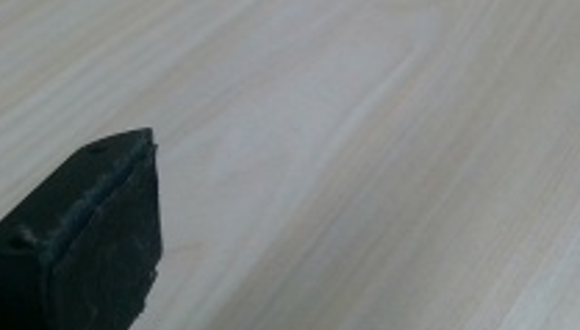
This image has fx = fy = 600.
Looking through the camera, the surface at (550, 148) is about 219 mm away.
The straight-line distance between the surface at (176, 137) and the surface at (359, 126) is 64 mm.
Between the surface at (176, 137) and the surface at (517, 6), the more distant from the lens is the surface at (517, 6).
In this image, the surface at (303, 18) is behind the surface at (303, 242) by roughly 39 mm.
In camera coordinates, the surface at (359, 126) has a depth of 216 mm.
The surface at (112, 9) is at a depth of 227 mm.
